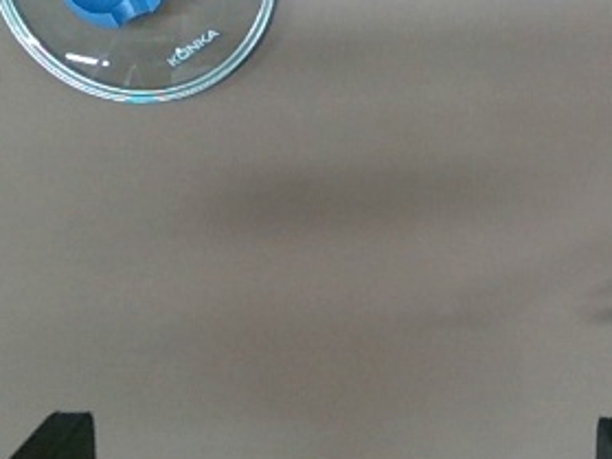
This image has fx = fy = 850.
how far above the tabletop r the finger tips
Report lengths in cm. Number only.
38.2
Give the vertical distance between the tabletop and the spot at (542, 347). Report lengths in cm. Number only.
0.0
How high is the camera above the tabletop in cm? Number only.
52.4
